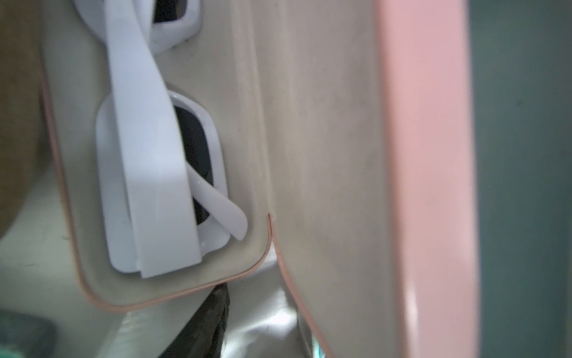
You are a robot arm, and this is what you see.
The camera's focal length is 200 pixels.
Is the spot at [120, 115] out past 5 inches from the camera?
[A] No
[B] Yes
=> [A]
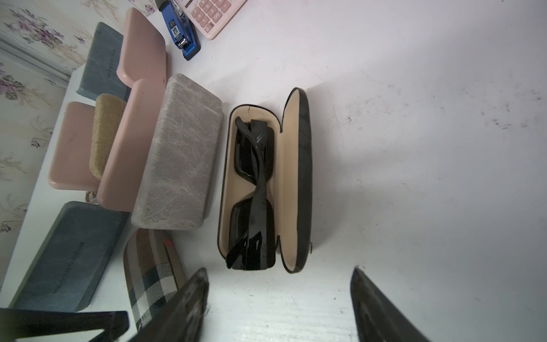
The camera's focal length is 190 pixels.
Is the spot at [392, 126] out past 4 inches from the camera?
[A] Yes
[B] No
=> [A]
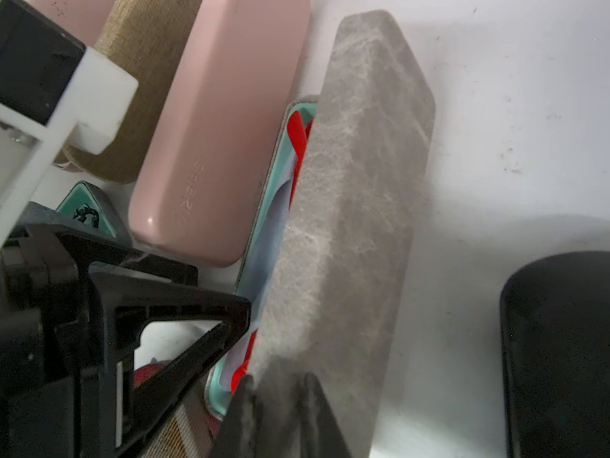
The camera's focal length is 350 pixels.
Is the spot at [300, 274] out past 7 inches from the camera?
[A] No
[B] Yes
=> [A]
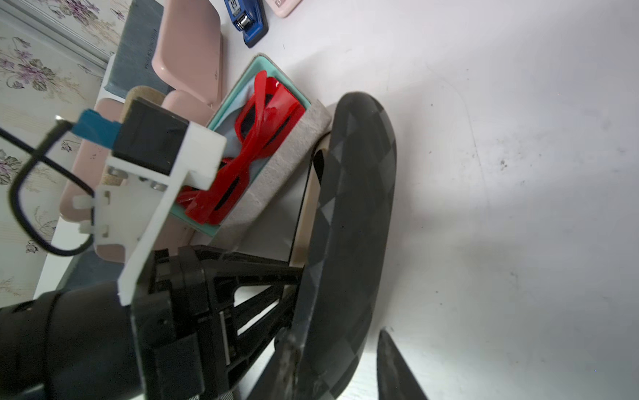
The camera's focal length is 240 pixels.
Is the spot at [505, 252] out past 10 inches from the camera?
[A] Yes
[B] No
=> [B]
